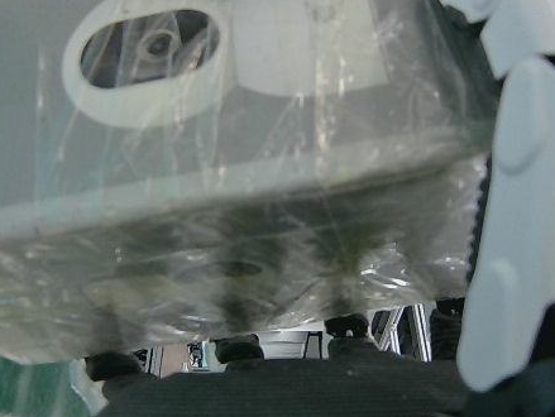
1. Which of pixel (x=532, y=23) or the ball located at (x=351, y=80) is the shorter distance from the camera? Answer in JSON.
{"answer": null}
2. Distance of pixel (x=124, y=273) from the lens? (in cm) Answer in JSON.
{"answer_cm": 15.4}
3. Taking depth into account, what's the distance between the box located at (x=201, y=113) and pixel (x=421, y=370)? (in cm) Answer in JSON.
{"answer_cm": 7.3}
